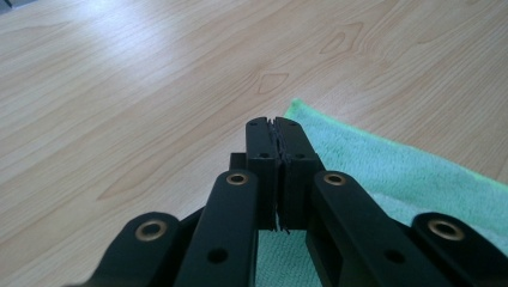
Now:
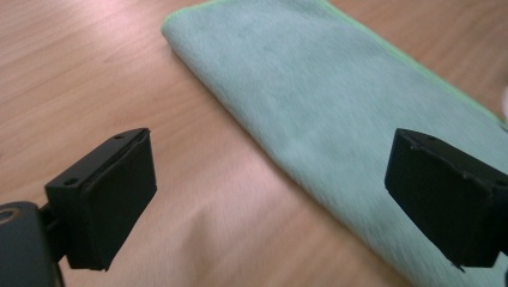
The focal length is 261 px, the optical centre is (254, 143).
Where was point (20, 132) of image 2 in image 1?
out of view
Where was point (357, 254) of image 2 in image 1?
out of view
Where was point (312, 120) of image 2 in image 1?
out of view
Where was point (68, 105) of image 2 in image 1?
[50, 273]
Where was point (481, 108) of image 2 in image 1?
out of view
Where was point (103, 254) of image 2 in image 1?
on the gripper
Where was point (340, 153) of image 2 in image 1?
out of view
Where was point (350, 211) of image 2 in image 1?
out of view
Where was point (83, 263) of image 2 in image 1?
on the gripper
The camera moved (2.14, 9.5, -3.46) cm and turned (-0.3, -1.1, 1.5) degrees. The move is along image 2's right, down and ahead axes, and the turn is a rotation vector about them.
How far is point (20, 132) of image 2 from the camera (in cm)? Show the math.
Match in image 1: out of view, so can't triangulate
Estimated depth ≈ 16.1 cm
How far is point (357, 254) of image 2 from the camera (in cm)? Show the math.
Match in image 1: out of view, so can't triangulate
Estimated depth ≈ 12.7 cm
